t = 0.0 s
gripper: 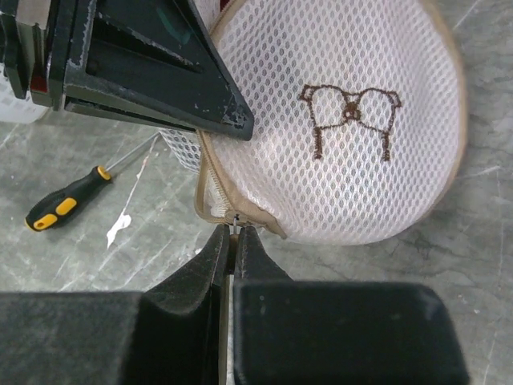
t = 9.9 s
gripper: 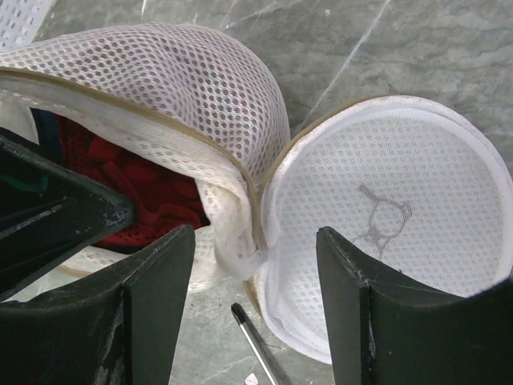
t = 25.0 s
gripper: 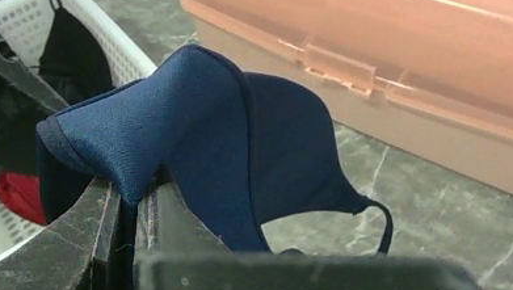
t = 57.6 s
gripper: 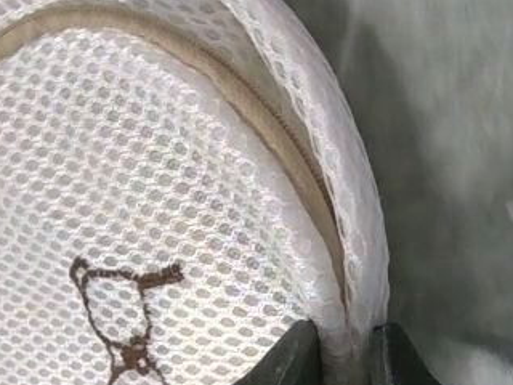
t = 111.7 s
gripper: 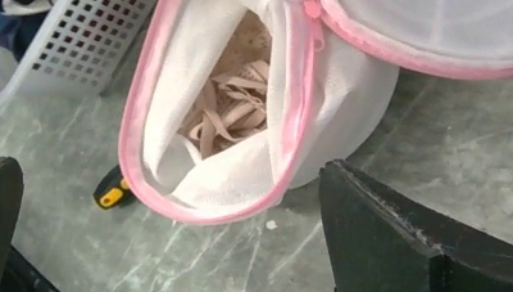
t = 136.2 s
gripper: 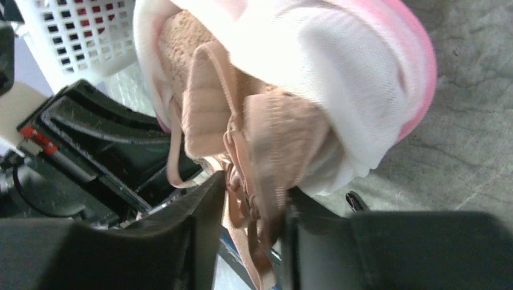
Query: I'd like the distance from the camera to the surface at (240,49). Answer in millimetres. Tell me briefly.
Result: 95 mm.
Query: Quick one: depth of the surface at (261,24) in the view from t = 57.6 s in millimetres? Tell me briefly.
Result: Around 148 mm.
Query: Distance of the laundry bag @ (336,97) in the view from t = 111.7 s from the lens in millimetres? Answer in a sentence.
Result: The laundry bag @ (336,97) in the view from t = 111.7 s sits about 279 mm away.
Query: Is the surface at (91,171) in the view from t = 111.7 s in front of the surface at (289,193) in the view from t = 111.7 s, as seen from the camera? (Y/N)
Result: N.
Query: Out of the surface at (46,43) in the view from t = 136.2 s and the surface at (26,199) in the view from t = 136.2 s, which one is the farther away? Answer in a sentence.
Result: The surface at (46,43) in the view from t = 136.2 s is farther.
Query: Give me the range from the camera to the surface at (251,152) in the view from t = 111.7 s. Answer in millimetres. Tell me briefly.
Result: 306 mm from the camera.
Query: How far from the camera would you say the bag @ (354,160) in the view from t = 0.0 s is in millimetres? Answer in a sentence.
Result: The camera is 172 mm from the bag @ (354,160) in the view from t = 0.0 s.
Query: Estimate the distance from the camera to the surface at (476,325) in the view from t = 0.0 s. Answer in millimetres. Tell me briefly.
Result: Maybe 209 mm.
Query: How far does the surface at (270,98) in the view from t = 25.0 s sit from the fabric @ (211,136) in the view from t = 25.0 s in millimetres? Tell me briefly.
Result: ~36 mm
